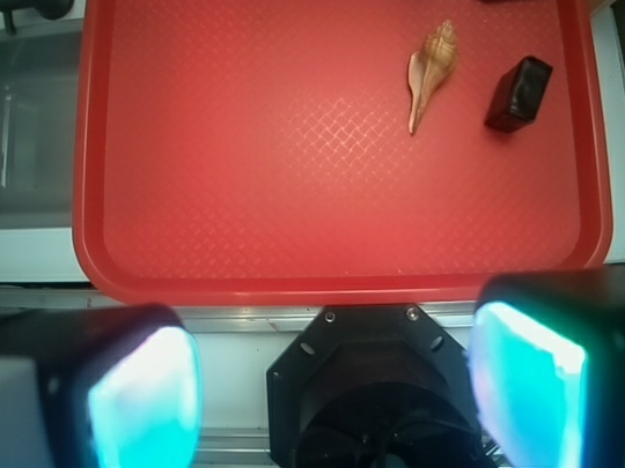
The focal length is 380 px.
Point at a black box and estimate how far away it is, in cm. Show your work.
Location: (519, 94)
Edge pixels: (505, 132), (533, 56)
Size in pixels = sqrt((533 - 505)**2 + (132 - 56)**2) = 81 px
Physical size ~ 5.7 cm
Depth = focal length * physical size / size in pixels = 380 * 5.7 / 81 = 26.7 cm
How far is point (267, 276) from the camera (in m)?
0.286
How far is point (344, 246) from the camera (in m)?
0.288
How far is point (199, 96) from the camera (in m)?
0.298
